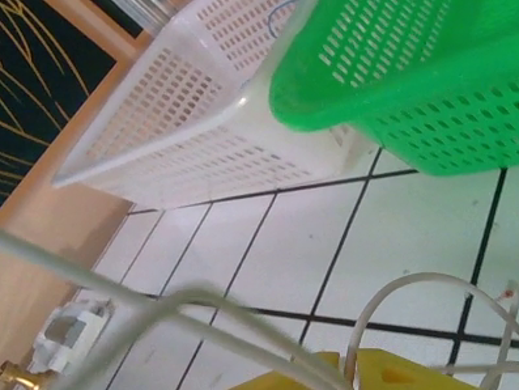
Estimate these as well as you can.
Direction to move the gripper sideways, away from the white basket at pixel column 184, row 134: right.
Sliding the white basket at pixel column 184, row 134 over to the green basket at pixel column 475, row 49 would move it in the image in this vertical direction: up.
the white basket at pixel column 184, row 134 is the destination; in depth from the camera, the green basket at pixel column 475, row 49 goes farther
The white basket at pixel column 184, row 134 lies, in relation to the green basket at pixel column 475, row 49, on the left side of it in the image.
